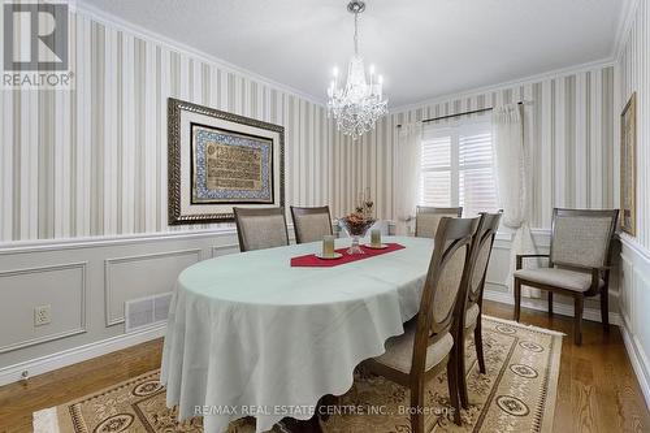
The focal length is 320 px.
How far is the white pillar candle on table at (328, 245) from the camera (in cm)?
195.0
